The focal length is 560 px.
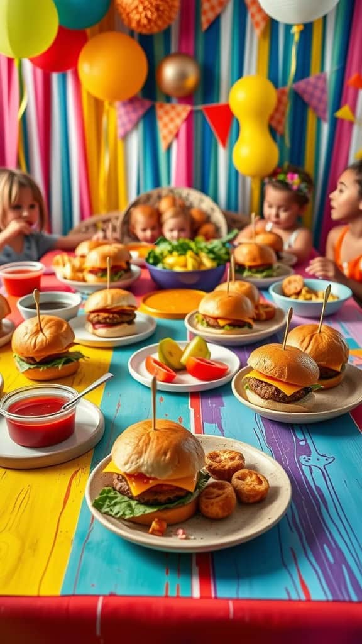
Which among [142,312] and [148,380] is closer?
[148,380]

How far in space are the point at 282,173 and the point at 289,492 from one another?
118 inches

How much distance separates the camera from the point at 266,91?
133 inches

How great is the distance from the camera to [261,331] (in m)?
1.98

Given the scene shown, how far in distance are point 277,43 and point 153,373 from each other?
299 cm

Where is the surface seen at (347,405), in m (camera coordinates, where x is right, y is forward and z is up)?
(0.43, 1.44, -0.22)

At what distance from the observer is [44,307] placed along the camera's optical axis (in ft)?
7.15

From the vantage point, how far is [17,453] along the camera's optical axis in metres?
1.29

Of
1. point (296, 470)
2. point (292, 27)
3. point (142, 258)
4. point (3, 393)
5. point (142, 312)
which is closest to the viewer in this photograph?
point (296, 470)

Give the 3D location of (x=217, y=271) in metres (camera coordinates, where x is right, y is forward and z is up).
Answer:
(0.16, 2.49, 0.23)

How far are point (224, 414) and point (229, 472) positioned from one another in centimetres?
34

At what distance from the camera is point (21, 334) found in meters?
1.67

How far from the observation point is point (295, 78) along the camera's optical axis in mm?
3836

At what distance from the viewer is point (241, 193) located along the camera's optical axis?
409cm

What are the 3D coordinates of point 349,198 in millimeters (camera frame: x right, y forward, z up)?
(944, 3119, 693)

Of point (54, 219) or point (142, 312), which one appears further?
point (54, 219)

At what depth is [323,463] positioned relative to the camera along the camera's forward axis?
1278mm

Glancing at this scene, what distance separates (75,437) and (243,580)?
0.58 m

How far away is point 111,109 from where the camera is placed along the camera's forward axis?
391cm

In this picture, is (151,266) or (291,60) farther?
(291,60)

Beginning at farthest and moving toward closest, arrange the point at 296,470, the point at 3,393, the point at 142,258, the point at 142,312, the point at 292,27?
the point at 292,27
the point at 142,258
the point at 142,312
the point at 3,393
the point at 296,470

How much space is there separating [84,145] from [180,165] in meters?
0.70

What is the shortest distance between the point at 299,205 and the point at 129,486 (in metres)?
2.95
